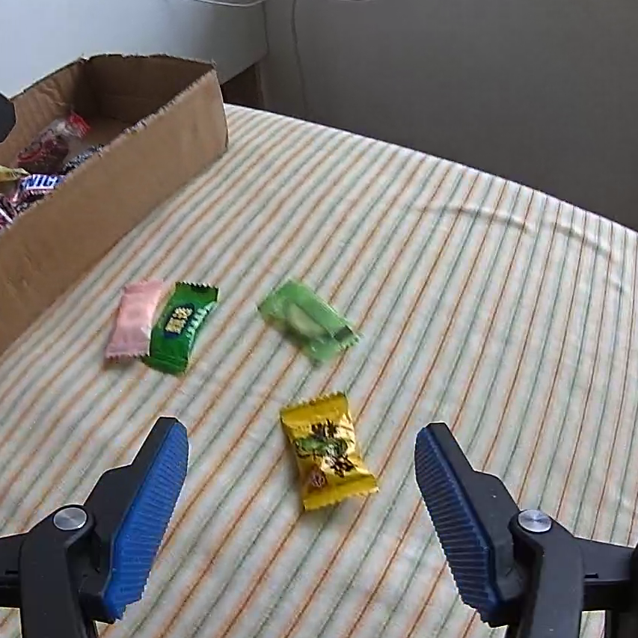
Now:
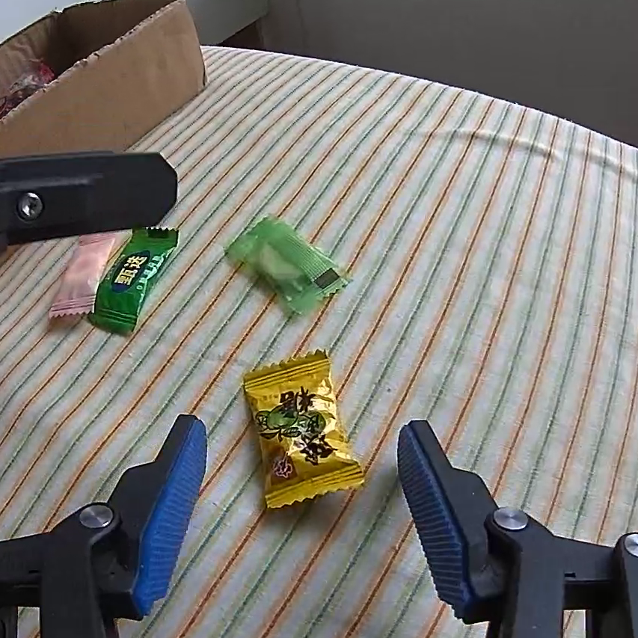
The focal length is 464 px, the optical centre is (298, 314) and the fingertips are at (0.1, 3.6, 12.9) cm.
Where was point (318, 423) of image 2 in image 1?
[342, 446]
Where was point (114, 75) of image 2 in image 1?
[155, 141]
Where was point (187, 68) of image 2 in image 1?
[214, 133]
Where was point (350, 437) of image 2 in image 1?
[365, 457]
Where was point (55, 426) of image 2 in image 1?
[121, 450]
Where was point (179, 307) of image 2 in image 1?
[223, 353]
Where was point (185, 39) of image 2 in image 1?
[214, 106]
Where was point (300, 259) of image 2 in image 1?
[321, 318]
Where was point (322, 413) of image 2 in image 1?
[345, 439]
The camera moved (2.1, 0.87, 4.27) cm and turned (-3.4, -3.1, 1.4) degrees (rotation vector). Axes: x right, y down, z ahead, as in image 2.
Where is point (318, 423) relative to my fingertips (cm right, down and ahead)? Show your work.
In image 1: (342, 446)
Lens distortion: small
With the camera's turn undone = (342, 446) rotated by (3.4, 3.1, -1.4) degrees = (370, 416)
Disparity in x = 370 − 318 = 52 px
Pixels from centre = 370 − 298 = 72 px
Depth = (focal length × move right − pixels from centre × move ahead) ÷ disparity = (464 × 2.1 − 72 × 4.27) ÷ 52 = (974.4 − 307.44) ÷ 52 = 666.96 ÷ 52 = 12.8 cm
Right of the camera = (x − centre x) × depth ÷ focal length = (318 − 298) × 12.8 ÷ 464 = 0.6 cm
Down from the camera = (y − centre y) × depth ÷ focal length = (423 − 314) × 12.8 ÷ 464 = 3.0 cm
From the fingertips = (right, down, depth) − fingertips = (0.6, 3.0, 12.8) − (0.1, 3.6, 12.9) = (0.5, -0.6, -0.1) cm
Between the fingers? yes
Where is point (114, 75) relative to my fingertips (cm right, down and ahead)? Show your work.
In image 1: (155, 141)
Lens distortion: too large to triangulate
Depth by eye ≈ 19.0 cm
Right of the camera ≈ -8.9 cm
Down from the camera ≈ -11.5 cm
From the fingertips = (right, down, depth) − fingertips = (-8.9, -11.5, 19.0) − (0.1, 3.6, 12.9) = (-9.0, -15.1, 6.1) cm
Between the fingers? no
